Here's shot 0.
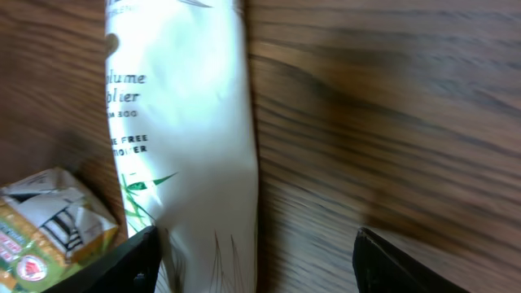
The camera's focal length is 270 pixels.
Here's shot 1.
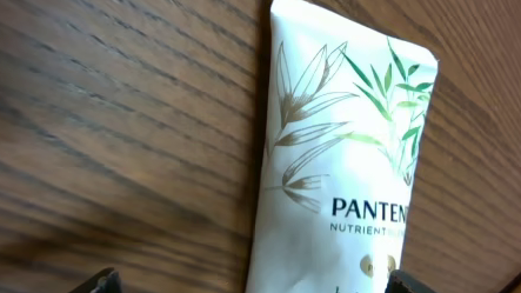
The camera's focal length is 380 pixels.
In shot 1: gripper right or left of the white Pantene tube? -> left
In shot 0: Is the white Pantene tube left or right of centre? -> left
